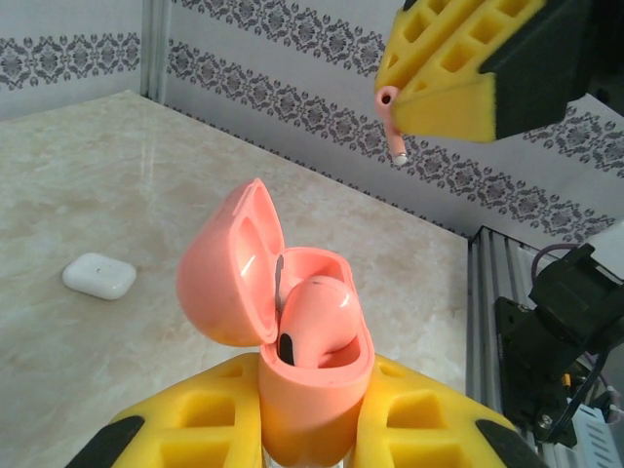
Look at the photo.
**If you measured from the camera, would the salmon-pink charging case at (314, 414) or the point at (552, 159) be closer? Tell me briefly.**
That would be the salmon-pink charging case at (314, 414).

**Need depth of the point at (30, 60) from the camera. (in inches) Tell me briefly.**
I'd estimate 22.3 inches.

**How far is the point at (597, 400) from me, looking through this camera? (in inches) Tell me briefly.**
Maybe 17.0 inches.

